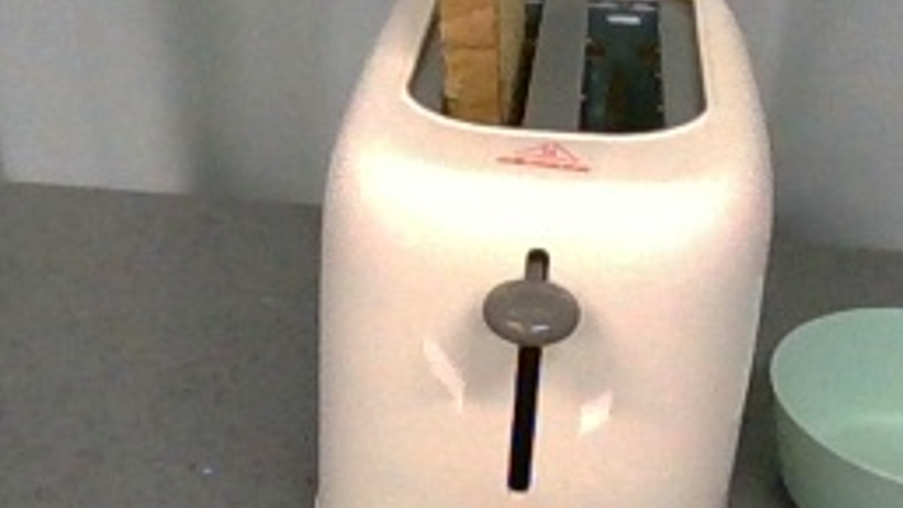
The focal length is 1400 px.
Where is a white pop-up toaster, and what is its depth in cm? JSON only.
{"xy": [540, 285], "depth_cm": 34.3}
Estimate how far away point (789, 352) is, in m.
0.52
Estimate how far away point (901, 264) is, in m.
0.69
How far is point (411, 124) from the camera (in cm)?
38.4
